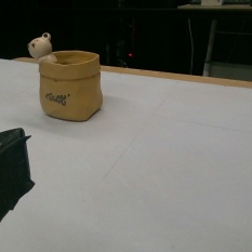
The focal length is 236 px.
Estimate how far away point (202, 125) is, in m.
0.295
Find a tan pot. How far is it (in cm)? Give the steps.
Position in the image: (70, 84)
Endpoints: (40, 86), (99, 86)
Span in the image = 99 - 40 = 59 px
Physical span ≈ 7.6 cm
Depth = focal length × physical span / span in the image = 236 × 7.6 / 59 = 30.4 cm
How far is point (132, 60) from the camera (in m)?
2.132
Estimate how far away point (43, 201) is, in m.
0.195
